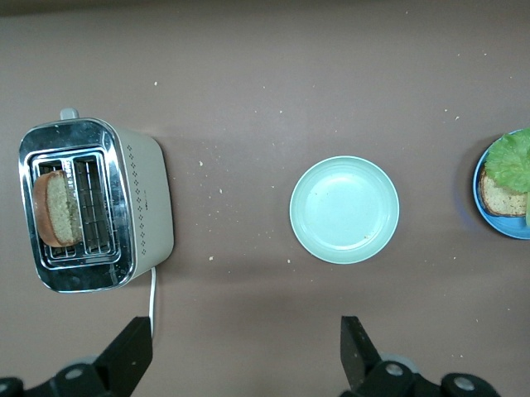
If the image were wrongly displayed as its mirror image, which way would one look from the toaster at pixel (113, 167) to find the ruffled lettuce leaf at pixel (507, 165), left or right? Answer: left
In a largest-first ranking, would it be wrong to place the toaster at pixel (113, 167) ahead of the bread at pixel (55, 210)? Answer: no
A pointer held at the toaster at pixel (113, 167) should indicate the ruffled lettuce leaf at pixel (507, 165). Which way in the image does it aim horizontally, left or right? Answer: right
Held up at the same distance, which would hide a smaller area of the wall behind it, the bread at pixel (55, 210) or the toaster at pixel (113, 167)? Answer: the bread
